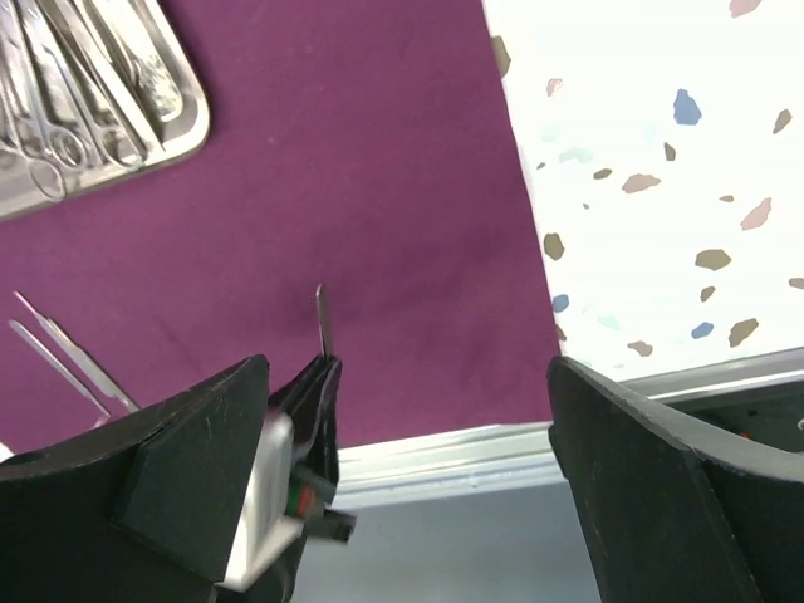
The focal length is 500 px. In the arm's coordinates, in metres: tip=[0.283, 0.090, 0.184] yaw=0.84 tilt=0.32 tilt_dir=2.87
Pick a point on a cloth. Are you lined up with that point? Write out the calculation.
Cloth: at (356, 168)
Where the gripper would land: (452, 174)
Gap right in the picture ~ -0.058 m
Gap up in the picture ~ 0.002 m
Picture right, in the arm's axes = (cos(yaw), sin(yaw)) = (cos(0.84), sin(0.84)) = (0.667, 0.745)
Picture up, in the arm's axes = (-sin(yaw), cos(yaw)) = (-0.745, 0.667)
Move = gap right * picture right + gap up * picture up = -0.058 * (0.667, 0.745) + 0.002 * (-0.745, 0.667) = (-0.040, -0.042) m
Goal = tip + move = (0.283, 0.090) + (-0.040, -0.042) = (0.243, 0.048) m
Distance to move = sqrt((-0.040)**2 + (-0.042)**2) = 0.058 m
Lined up (within 0.02 m)? 0.058 >= 0.02, so no
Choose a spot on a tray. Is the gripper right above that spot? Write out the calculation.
Tray: at (177, 112)
Where the gripper would land: (452, 174)
Gap right in the picture ~ -0.164 m
Gap up in the picture ~ 0.033 m
Picture right, in the arm's axes = (cos(yaw), sin(yaw)) = (cos(0.84), sin(0.84)) = (0.667, 0.745)
Picture up, in the arm's axes = (-sin(yaw), cos(yaw)) = (-0.745, 0.667)
Move = gap right * picture right + gap up * picture up = -0.164 * (0.667, 0.745) + 0.033 * (-0.745, 0.667) = (-0.134, -0.100) m
Goal = tip + move = (0.283, 0.090) + (-0.134, -0.100) = (0.149, -0.010) m
Distance to move = sqrt((-0.134)**2 + (-0.100)**2) = 0.167 m
Lined up (within 0.02 m)? 0.167 >= 0.02, so no
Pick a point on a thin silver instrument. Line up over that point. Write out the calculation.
Thin silver instrument: at (29, 338)
Where the gripper would land: (452, 174)
Gap right in the picture ~ -0.365 m
Gap up in the picture ~ -0.165 m
Picture right, in the arm's axes = (cos(yaw), sin(yaw)) = (cos(0.84), sin(0.84)) = (0.667, 0.745)
Picture up, in the arm's axes = (-sin(yaw), cos(yaw)) = (-0.745, 0.667)
Move = gap right * picture right + gap up * picture up = -0.365 * (0.667, 0.745) + (-0.165) * (-0.745, 0.667) = (-0.121, -0.382) m
Goal = tip + move = (0.283, 0.090) + (-0.121, -0.382) = (0.162, -0.292) m
Distance to move = sqrt((-0.121)**2 + (-0.382)**2) = 0.401 m
Already lined up (within 0.02 m)? 0.401 >= 0.02, so no
